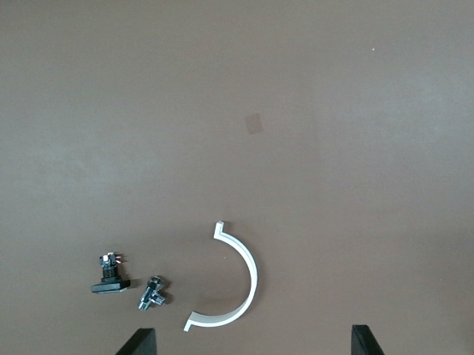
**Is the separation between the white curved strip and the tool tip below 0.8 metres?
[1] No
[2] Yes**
[2]

